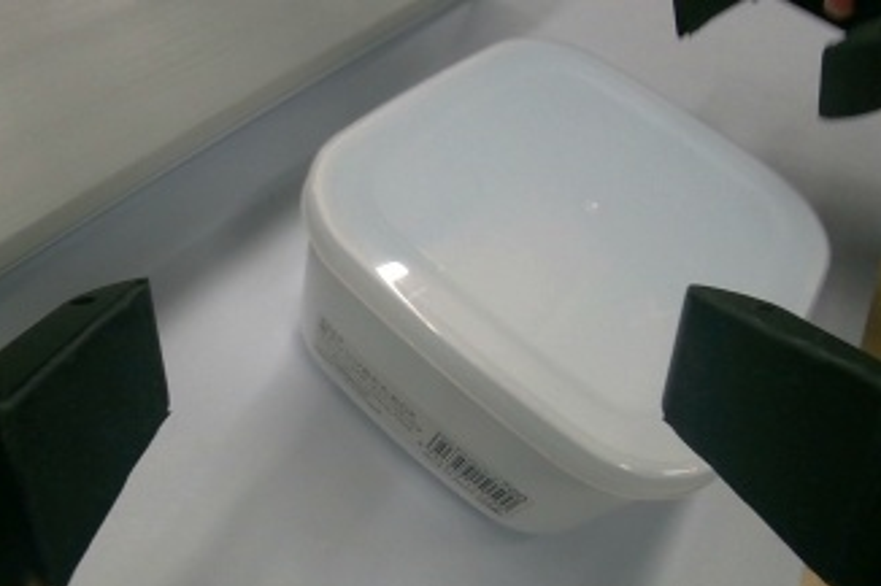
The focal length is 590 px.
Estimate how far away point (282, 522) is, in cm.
15.4
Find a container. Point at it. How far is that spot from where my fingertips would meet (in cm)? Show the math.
Where the fingertips would meet: at (428, 334), depth ~ 11.2 cm
Container: at (528, 201), depth ~ 14.5 cm
Forward = object depth - fingertip depth = 14.5 - 11.2 = 3.3 cm
Right of the fingertips ~ 2.8 cm
Down from the fingertips ~ -3.2 cm
Total distance = sqrt(forward**2 + right**2 + down**2) = sqrt(3.3**2 + 2.8**2 + (-3.2)**2) = 5.4 cm
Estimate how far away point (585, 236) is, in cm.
14.2
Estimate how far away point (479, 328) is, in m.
0.12
